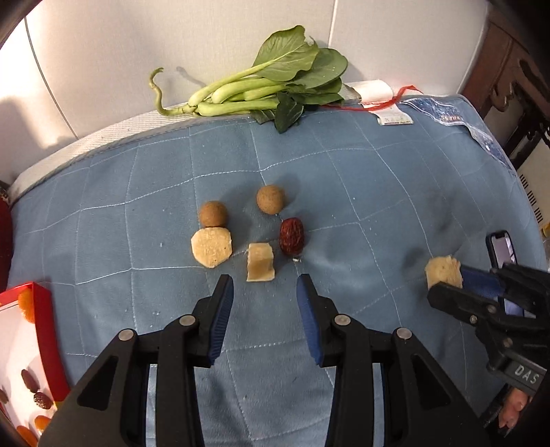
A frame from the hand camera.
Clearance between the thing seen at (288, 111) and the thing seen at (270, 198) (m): 0.079 m
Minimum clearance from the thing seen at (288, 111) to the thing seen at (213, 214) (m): 0.104 m
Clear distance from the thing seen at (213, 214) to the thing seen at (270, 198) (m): 0.024 m
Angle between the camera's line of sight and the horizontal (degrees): 65 degrees
